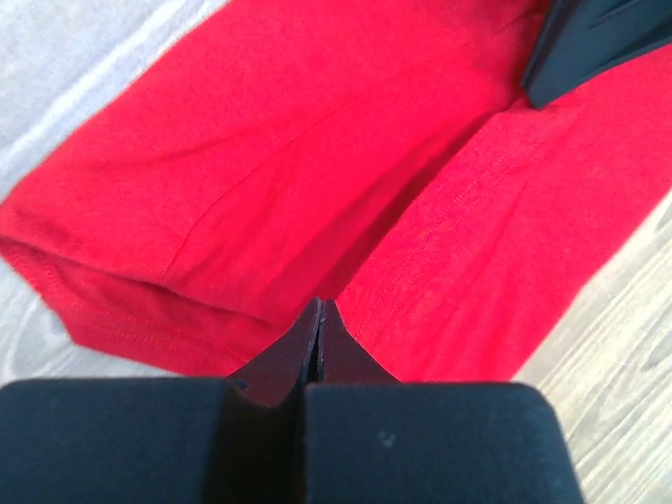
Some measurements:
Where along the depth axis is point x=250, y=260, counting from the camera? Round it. Somewhere near 19 centimeters.
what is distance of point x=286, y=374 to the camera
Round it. Point x=286, y=374 sits about 8 centimeters away.
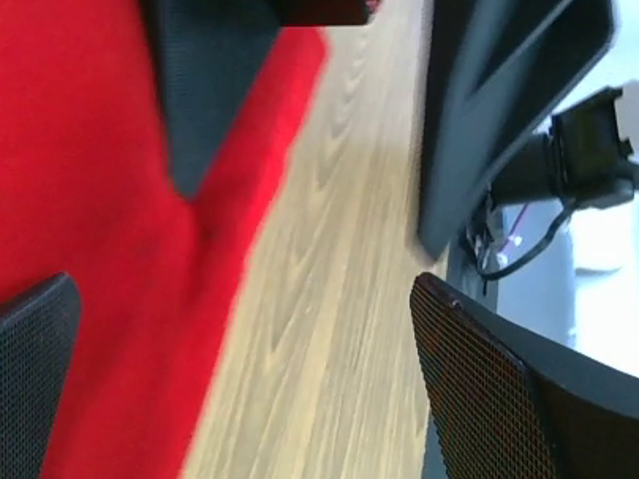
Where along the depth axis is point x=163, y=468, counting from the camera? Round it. Somewhere near 18 centimeters.
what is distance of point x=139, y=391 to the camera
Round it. Point x=139, y=391 sits about 17 centimeters away.
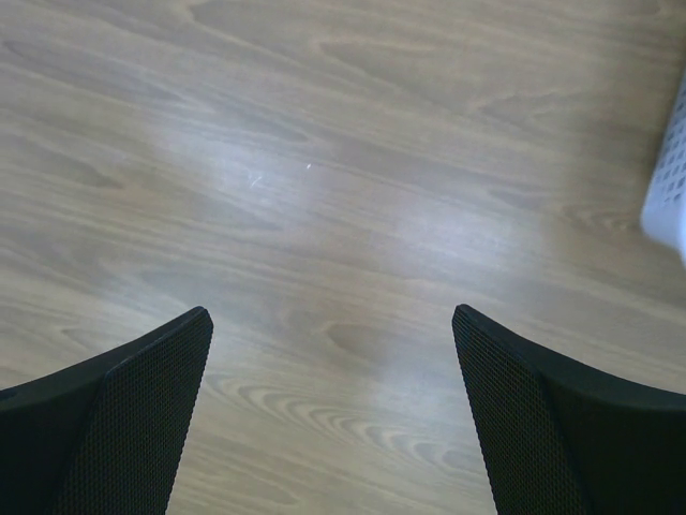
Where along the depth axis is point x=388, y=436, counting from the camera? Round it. Somewhere near 34 centimeters.
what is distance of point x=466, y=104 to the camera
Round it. Point x=466, y=104 sits about 32 centimeters away.
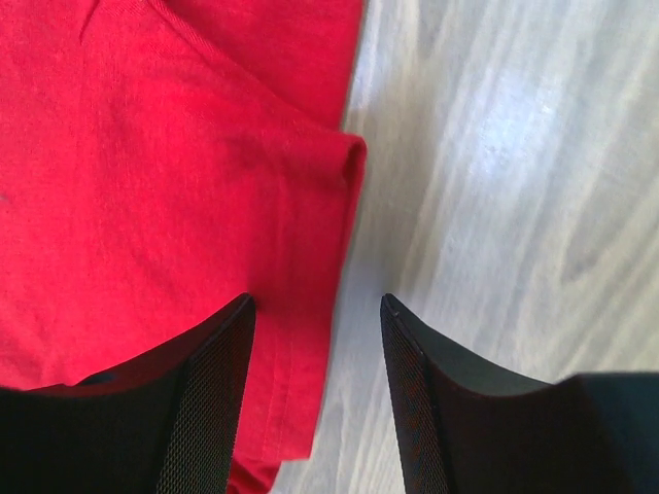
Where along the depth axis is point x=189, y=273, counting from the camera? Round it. Somewhere near 16 centimeters.
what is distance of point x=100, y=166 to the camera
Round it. Point x=100, y=166 sits about 15 centimeters away.
